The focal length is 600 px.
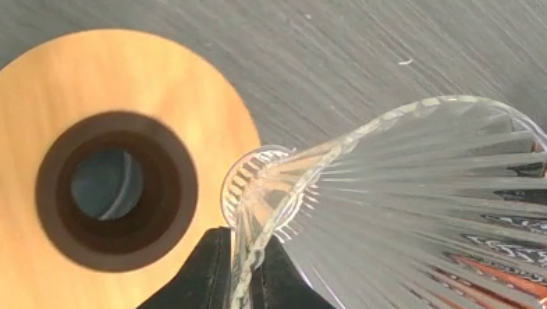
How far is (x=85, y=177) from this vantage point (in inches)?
9.04

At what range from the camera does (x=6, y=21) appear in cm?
33.0

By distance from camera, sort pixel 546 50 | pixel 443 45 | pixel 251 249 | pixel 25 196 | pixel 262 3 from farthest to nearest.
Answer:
1. pixel 546 50
2. pixel 443 45
3. pixel 262 3
4. pixel 25 196
5. pixel 251 249

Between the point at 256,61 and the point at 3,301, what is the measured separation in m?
0.240

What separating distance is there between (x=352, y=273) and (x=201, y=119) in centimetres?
8.7

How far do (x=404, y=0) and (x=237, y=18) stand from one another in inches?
5.33

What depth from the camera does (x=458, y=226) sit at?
0.173m

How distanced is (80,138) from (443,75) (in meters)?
0.332

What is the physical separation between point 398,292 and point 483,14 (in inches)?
14.35

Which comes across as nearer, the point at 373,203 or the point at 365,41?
the point at 373,203

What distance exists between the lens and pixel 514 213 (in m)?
0.163

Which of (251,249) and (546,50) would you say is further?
(546,50)

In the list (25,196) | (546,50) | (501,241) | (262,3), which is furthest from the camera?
(546,50)

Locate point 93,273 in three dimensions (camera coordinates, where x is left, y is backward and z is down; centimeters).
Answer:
(6.7, -22.2, 4.5)

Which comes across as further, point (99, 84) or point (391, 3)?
point (391, 3)

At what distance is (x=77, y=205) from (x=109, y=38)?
63 mm

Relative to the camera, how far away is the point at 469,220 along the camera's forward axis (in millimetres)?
171

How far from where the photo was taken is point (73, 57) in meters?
0.212

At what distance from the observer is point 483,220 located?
0.169 m

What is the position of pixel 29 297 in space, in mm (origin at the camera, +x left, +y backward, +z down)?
(88, -212, 51)

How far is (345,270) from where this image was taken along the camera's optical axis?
0.189 meters

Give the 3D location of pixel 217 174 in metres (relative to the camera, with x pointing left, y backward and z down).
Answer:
(0.022, -0.240, 0.008)

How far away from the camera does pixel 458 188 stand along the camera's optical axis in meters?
0.168
